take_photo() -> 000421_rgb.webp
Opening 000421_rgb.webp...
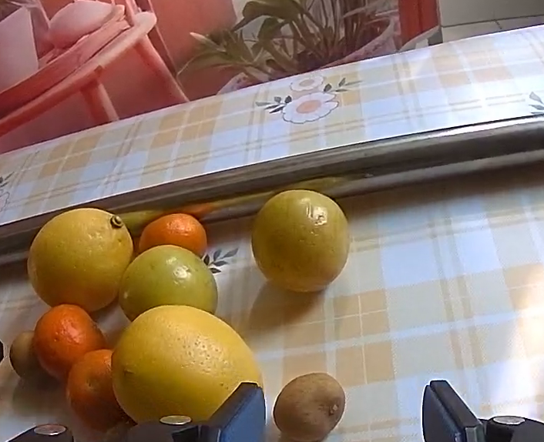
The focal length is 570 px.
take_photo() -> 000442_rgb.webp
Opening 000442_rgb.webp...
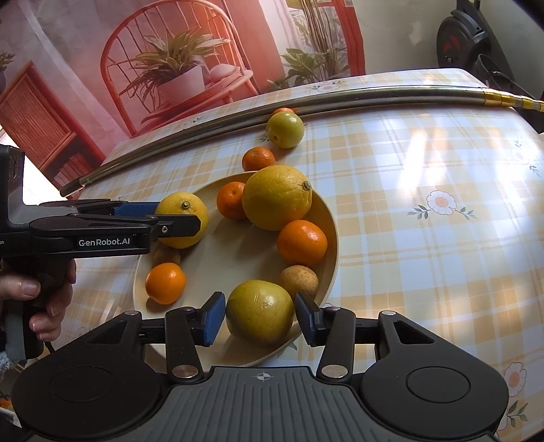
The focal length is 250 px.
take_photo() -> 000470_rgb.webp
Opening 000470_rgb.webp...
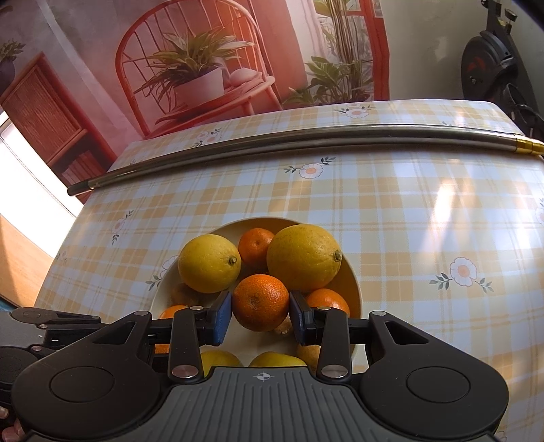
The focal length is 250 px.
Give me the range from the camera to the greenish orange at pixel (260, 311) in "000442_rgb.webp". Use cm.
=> 12.1 cm
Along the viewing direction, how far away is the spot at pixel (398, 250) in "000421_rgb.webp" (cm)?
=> 27.7 cm
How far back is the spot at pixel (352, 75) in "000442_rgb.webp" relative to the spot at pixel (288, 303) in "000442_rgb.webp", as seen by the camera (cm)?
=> 67.6 cm
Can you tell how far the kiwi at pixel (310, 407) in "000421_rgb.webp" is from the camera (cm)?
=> 21.1 cm
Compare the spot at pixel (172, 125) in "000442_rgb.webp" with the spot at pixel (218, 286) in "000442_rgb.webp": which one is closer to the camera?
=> The spot at pixel (218, 286) in "000442_rgb.webp"
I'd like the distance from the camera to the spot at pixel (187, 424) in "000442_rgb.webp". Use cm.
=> 4.1 cm
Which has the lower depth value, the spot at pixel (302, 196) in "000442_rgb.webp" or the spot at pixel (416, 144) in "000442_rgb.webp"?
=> The spot at pixel (302, 196) in "000442_rgb.webp"
